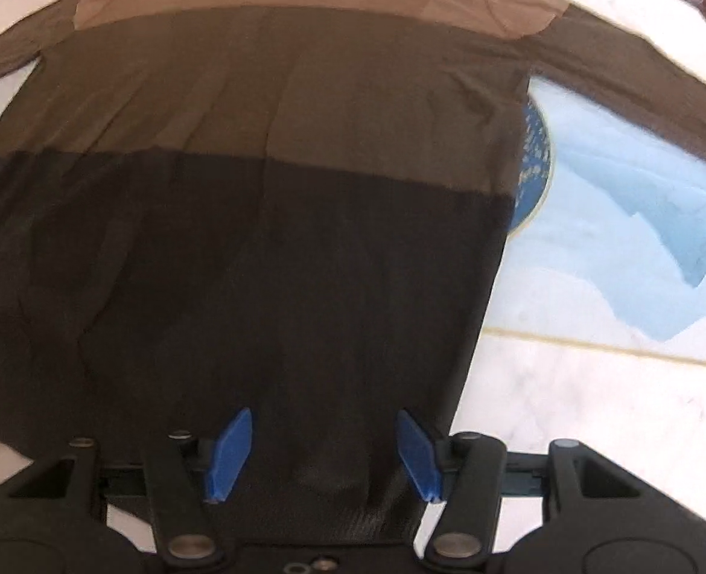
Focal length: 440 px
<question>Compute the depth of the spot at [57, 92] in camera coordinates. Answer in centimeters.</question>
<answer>33.3</answer>
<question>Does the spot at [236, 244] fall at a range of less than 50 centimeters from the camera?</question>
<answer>yes</answer>
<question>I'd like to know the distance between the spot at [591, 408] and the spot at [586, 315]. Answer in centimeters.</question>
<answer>5.3</answer>
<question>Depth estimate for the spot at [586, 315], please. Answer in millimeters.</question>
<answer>233</answer>
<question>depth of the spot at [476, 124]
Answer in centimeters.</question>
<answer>28.1</answer>
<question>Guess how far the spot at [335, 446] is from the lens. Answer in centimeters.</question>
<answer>19.5</answer>
